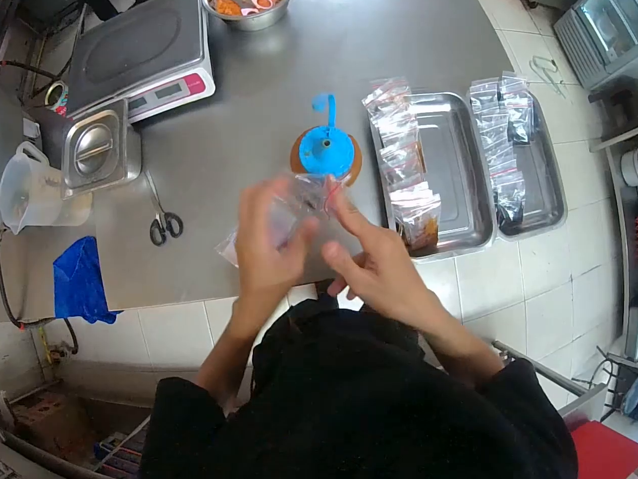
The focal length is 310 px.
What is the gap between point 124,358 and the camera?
1.373m

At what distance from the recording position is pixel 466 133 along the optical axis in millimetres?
515

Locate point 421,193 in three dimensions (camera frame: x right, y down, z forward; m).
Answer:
(0.167, -0.072, 0.485)

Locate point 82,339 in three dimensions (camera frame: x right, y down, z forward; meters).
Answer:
(-1.310, 0.593, 1.310)

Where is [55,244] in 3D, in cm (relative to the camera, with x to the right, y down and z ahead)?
(-73.3, 3.0, 63.9)

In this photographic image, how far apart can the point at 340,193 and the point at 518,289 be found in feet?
4.935

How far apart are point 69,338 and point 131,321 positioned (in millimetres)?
525

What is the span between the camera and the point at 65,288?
578 mm

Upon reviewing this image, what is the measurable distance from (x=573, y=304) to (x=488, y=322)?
634 mm

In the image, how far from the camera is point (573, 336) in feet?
4.383

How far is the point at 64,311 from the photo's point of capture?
0.586 metres

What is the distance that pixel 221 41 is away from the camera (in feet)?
1.835

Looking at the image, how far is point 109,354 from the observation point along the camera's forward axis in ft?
4.472

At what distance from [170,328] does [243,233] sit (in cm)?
134.0

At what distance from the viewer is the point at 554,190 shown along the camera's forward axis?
50.8cm

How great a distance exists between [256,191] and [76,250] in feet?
2.007

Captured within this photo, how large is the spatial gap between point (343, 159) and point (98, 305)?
2.114 ft

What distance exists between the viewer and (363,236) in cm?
28.0
